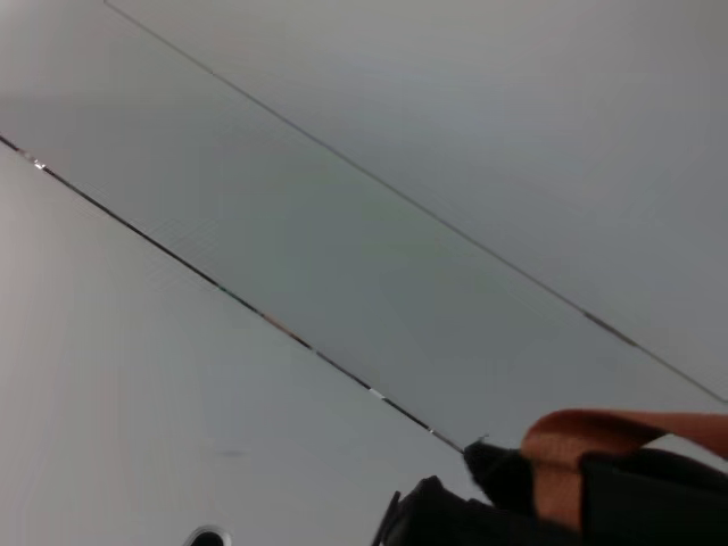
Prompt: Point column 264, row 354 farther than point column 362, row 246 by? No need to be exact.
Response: Approx. 24 centimetres

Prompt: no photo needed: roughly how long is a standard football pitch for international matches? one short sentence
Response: An international football pitch is about 100 to 110 metres long.

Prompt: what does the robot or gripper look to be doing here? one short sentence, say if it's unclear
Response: It's unclear, but the camera is close to a pale panelled surface with something black and orange at the lower right, so it may be handling that item.

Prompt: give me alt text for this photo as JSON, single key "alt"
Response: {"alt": "Close view of a smooth pale grey surface crossed by two diagonal lines, with black and orange material in the lower right corner"}

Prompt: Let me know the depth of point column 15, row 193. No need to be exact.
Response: Approx. 95 centimetres

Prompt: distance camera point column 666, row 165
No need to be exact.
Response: Approx. 41 centimetres

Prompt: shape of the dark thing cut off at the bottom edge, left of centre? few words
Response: round, with a pale rim

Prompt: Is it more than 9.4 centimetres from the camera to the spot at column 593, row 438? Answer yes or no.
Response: Yes

